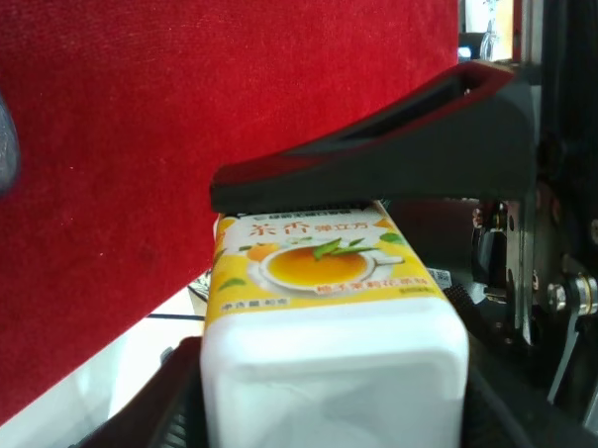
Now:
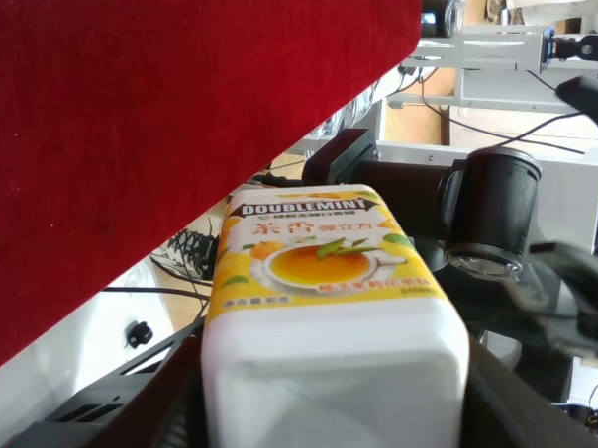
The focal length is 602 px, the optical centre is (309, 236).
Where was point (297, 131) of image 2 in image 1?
hidden
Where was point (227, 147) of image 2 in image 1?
hidden
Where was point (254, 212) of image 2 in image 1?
moved
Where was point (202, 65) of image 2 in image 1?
[246, 101]
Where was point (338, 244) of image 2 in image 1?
moved
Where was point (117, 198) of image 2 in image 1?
[162, 228]
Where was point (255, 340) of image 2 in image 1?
moved
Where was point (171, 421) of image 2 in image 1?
on the gripper
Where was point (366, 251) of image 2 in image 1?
moved
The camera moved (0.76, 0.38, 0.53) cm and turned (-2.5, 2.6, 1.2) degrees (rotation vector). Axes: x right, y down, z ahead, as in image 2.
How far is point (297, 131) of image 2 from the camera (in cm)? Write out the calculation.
Same point in image 1: hidden, so can't triangulate
Depth ≈ 55.8 cm
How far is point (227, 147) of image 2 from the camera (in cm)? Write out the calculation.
Same point in image 1: hidden, so can't triangulate
Depth ≈ 47.0 cm
